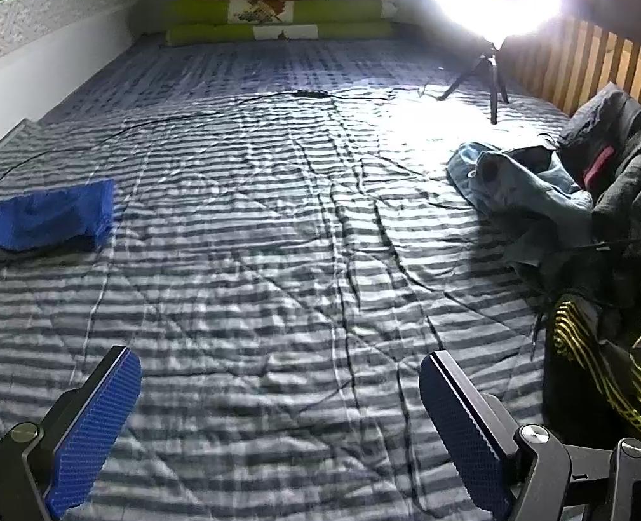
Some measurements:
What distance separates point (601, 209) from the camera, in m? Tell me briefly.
Approximately 0.353 m.
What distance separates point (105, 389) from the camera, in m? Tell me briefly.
Approximately 0.085 m.
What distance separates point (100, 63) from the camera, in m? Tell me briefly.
Approximately 1.156 m.
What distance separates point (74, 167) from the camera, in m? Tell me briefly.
Approximately 0.603 m.
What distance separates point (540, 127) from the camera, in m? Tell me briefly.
Approximately 0.764 m.
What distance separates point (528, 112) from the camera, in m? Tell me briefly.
Approximately 0.827 m.
